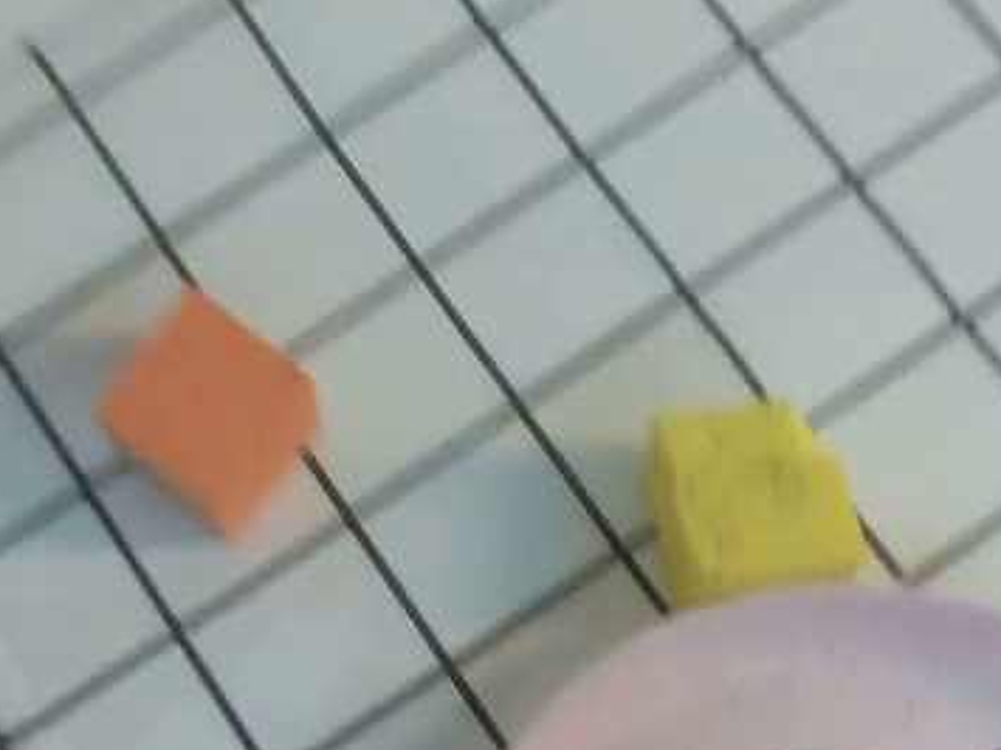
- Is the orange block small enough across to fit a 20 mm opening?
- no
